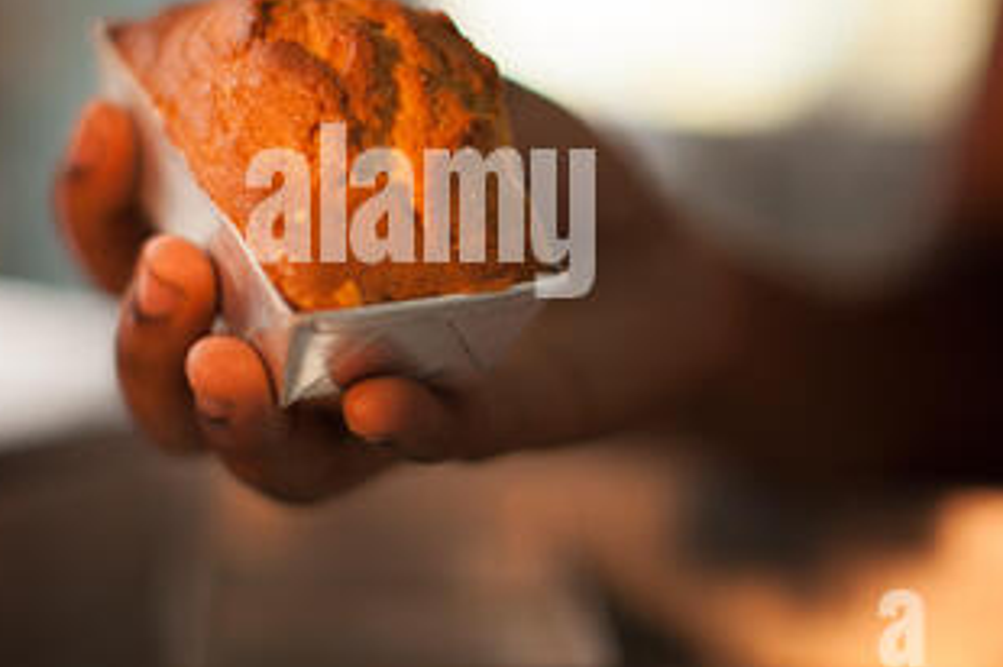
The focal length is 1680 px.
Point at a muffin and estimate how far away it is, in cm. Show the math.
Position in the image: (308, 85)
Edges: (156, 14), (532, 263)
Size in the image = sqrt((532 - 156)^2 + (263 - 14)^2) = 451 px
Real size: about 7.9 cm
Distance = focal length * real size / size in the image = 1680 * 7.9 / 451 = 29.4 cm
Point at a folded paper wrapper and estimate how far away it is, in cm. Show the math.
Position in the image: (312, 335)
Edges: (101, 79), (464, 383)
Size in the image = sqrt((464 - 101)^2 + (383 - 79)^2) = 473 px
Real size: about 8.1 cm
Distance = focal length * real size / size in the image = 1680 * 8.1 / 473 = 28.8 cm
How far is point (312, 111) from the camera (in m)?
0.292
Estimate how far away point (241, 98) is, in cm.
29.7
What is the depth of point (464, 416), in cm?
30.6
